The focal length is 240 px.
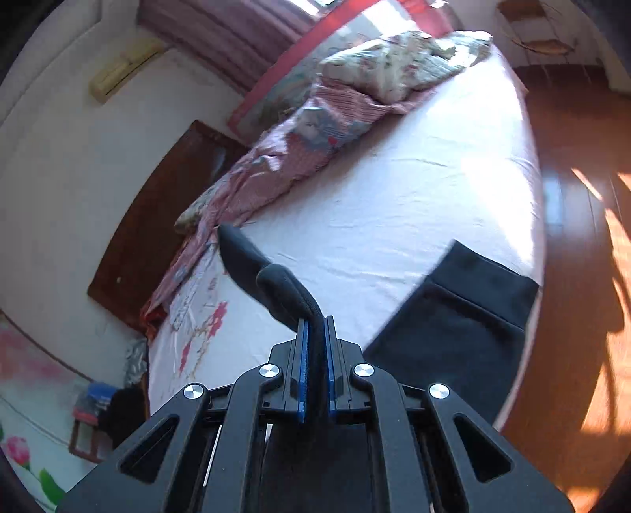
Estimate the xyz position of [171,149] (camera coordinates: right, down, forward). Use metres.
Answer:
(-1.204, -0.951, 1.611)

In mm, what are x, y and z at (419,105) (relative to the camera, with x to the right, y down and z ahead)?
(222, -338, 406)

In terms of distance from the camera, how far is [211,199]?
3.394 feet

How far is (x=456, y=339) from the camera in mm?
180

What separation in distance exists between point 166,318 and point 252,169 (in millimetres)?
999

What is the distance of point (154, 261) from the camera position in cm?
158.6

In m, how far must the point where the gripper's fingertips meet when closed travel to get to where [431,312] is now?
0.139

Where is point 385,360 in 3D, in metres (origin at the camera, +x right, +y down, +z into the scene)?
(0.068, 0.094, 0.218)

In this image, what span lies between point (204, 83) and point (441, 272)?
2550 millimetres

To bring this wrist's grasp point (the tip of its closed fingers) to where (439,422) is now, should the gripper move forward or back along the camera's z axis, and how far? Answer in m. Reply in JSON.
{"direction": "back", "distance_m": 0.079}

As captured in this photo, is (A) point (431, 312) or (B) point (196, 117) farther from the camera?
(B) point (196, 117)

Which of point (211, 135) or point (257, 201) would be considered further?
point (211, 135)

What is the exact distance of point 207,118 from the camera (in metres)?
1.763

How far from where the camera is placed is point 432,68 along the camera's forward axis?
0.404 meters

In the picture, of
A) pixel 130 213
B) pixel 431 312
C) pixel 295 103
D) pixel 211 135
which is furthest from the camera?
pixel 211 135

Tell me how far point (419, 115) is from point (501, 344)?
44.4 cm

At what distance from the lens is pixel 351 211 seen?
399mm

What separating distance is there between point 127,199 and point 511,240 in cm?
218.2

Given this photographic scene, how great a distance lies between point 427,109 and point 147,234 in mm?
1929

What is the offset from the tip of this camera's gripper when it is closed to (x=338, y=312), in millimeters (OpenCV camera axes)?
(28, 25, 177)

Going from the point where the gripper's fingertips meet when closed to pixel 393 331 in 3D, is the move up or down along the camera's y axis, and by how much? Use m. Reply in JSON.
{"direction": "down", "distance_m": 0.032}

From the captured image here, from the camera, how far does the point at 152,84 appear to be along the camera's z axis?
1385 millimetres

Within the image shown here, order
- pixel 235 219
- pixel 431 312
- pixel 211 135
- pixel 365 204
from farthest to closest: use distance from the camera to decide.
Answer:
1. pixel 211 135
2. pixel 235 219
3. pixel 365 204
4. pixel 431 312

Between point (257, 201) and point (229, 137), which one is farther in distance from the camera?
point (229, 137)

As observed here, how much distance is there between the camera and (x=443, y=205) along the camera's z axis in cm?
26.9

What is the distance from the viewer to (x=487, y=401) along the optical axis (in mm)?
130

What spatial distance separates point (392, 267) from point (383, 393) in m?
0.230
